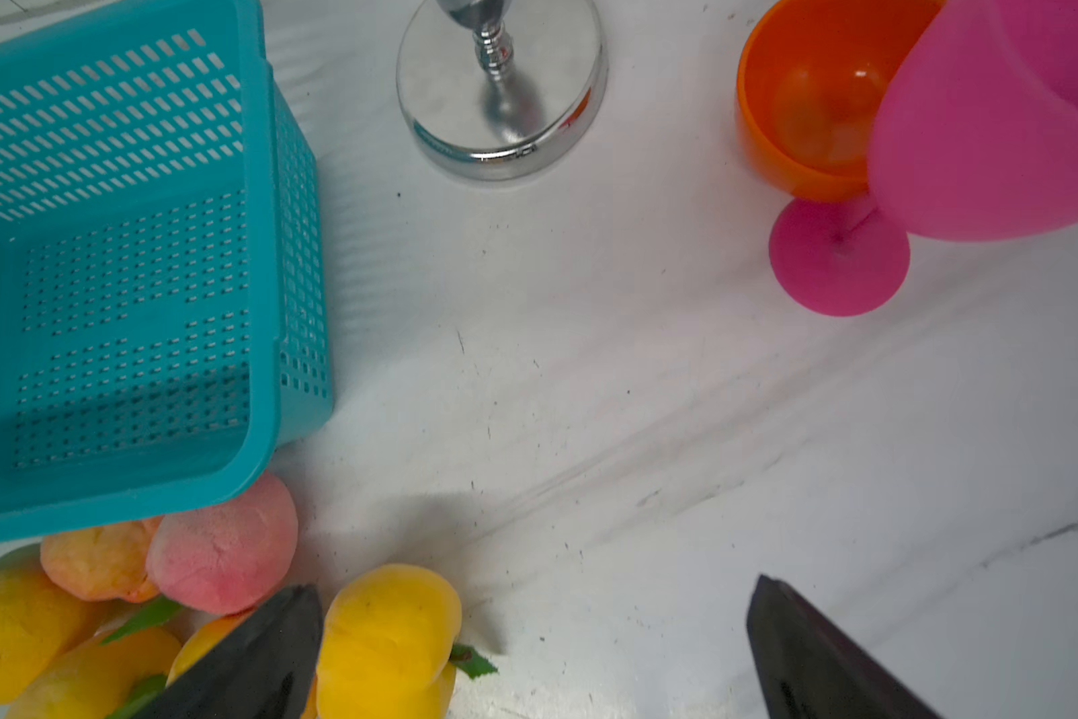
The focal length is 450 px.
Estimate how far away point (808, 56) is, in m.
0.258
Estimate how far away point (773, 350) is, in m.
0.266
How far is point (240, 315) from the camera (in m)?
0.326
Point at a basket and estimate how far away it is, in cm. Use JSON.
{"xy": [115, 345], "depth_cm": 33.9}
